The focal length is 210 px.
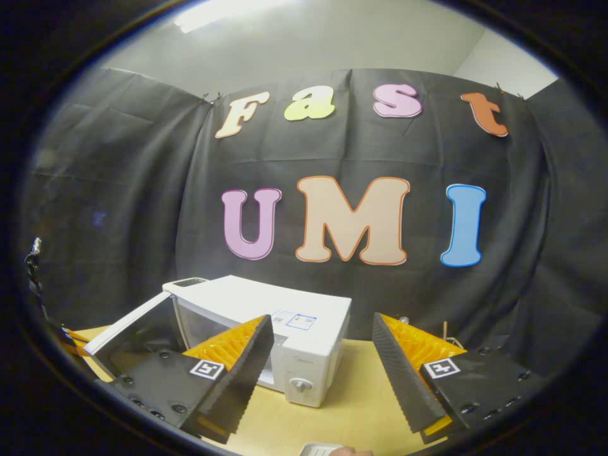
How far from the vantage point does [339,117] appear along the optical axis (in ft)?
2.17

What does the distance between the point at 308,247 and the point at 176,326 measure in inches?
19.79

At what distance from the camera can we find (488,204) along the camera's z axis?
46.0 cm

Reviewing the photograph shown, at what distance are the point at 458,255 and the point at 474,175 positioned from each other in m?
0.32

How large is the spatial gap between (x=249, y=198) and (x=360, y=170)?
434mm

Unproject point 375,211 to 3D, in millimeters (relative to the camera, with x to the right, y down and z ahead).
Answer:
(223, -61, 604)

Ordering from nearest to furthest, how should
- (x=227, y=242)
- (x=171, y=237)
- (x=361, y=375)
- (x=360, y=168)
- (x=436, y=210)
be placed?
1. (x=361, y=375)
2. (x=436, y=210)
3. (x=360, y=168)
4. (x=227, y=242)
5. (x=171, y=237)

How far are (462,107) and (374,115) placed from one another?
0.39 meters

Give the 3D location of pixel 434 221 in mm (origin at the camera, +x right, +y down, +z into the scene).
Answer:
(405, -24, 538)

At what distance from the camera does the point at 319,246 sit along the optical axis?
66.4cm

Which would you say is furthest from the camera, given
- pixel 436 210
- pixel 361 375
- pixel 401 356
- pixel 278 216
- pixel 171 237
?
pixel 171 237

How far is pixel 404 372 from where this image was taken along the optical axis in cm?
6.5

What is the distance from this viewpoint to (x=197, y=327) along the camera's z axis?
0.44 metres

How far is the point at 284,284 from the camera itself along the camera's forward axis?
70.9 centimetres

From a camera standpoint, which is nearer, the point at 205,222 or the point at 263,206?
the point at 263,206

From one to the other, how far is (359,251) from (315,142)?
46.9cm

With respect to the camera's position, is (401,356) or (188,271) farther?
(188,271)

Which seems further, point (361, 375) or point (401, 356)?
point (361, 375)

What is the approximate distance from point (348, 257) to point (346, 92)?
0.76 m

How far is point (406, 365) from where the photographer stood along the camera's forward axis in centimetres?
6.7

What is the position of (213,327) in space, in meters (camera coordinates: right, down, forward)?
(-0.283, 0.336, 0.499)

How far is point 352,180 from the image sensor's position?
63.5 centimetres

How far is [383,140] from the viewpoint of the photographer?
60.3 centimetres
